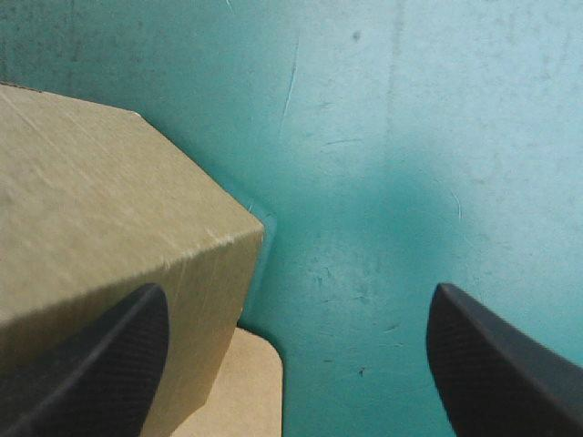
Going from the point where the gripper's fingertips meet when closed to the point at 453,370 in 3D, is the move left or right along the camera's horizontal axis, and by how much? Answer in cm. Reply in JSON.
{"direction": "right", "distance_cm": 3.6}

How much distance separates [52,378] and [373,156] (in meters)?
0.192

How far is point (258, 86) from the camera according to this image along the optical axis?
0.252m

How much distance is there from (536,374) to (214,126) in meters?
0.215

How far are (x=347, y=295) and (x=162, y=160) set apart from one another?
12.3 centimetres

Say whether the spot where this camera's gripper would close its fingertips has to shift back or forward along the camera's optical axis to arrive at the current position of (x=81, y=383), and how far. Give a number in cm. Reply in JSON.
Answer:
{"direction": "back", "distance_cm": 4.6}

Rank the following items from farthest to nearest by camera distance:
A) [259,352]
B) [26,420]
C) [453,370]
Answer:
[259,352], [453,370], [26,420]

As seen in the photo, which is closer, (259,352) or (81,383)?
(81,383)

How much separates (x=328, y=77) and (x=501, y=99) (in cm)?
8.7

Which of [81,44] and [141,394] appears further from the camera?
[81,44]

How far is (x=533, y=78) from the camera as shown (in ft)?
0.713

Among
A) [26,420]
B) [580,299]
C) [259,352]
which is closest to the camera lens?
[26,420]

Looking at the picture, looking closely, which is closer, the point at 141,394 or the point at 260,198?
the point at 141,394

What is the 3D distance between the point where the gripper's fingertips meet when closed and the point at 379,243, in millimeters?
130

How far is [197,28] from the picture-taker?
257 mm

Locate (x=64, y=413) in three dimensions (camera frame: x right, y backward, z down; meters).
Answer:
(-0.035, -0.071, 0.034)

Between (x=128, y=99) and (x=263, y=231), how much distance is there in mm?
117

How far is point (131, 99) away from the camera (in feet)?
0.892

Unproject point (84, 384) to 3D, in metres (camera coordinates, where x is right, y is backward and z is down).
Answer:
(-0.035, -0.078, 0.032)

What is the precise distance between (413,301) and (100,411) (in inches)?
7.40

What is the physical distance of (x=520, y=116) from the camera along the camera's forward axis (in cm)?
22.0

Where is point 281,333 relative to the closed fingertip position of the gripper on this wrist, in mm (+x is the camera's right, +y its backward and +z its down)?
(-7, -141, 47)

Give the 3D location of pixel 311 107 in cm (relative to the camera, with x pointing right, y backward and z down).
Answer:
(1.1, -24.6, -4.9)

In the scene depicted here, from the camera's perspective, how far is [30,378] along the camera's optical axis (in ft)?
0.246

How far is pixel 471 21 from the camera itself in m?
0.221

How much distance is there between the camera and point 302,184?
0.251 metres

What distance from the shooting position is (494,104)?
0.730 feet
